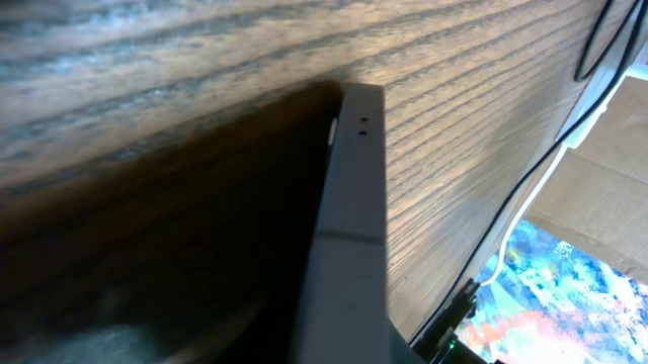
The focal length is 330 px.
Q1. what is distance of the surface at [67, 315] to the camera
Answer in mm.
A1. 52 mm

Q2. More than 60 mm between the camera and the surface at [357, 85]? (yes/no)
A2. yes

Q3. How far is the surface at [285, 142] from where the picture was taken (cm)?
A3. 6.8 cm

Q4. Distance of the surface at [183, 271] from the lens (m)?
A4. 0.065 m

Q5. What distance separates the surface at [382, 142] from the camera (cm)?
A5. 6.4 cm

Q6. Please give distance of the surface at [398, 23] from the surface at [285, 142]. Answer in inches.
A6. 1.5 in

